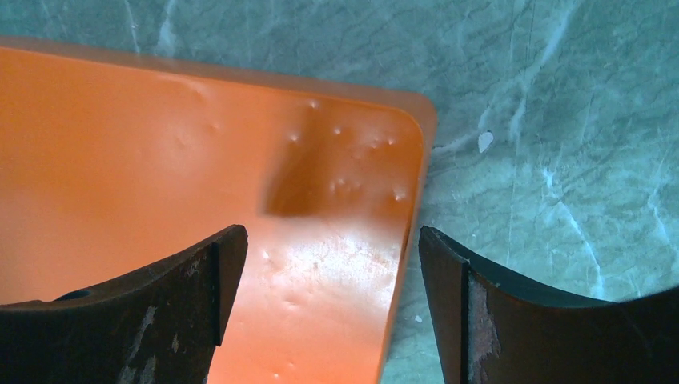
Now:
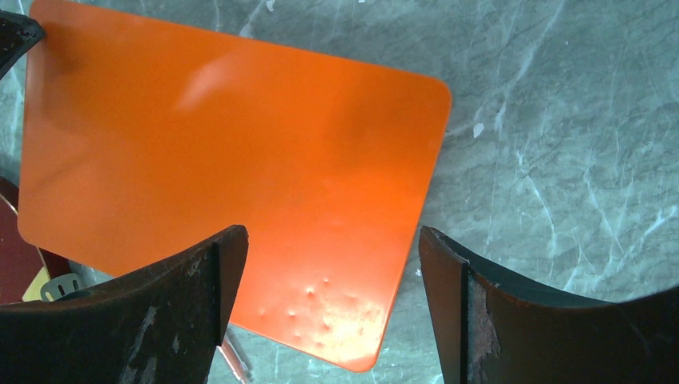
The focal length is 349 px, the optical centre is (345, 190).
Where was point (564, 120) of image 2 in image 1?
[619, 120]
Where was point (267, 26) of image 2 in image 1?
[189, 19]
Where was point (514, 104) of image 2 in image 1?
[538, 101]
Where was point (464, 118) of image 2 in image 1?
[464, 127]
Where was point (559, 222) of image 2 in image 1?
[608, 261]
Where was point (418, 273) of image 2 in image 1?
[418, 319]
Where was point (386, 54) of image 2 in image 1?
[346, 42]
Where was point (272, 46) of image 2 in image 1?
[163, 74]
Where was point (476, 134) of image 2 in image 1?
[482, 148]
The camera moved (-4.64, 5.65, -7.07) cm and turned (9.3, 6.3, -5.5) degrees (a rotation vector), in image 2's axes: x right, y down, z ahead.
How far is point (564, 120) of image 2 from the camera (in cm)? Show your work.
Same point in image 1: (619, 120)
Lens distortion: small
With the camera's turn undone = (619, 120) rotated by (-9.3, -6.3, 5.5) degrees = (561, 203)
Parallax in y = 203 − 120 = 83 px
Pixels from centre = 203 − 190 = 13 px
Depth = (focal length × move down − pixels from centre × move ahead) / parallax = (349 × 5.65 − 13 × (-7.07)) / 83 = (1971.85 − (-91.91)) / 83 = 2063.76 / 83 = 24.9 cm
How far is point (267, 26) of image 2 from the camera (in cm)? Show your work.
Same point in image 1: (189, 19)
Lens distortion: small
With the camera's turn undone = (189, 19) rotated by (-9.3, -6.3, 5.5) degrees = (168, 62)
Parallax in x = 168 − 267 = -99 px
Pixels from centre = 168 − 345 = -177 px
Depth = (focal length × move right − pixels from centre × move ahead) / parallax = (349 × (-4.64) − (-177) × (-7.07)) / (-99) = (-1619.36 − 1251.39) / (-99) = -2870.75 / (-99) = 29.0 cm
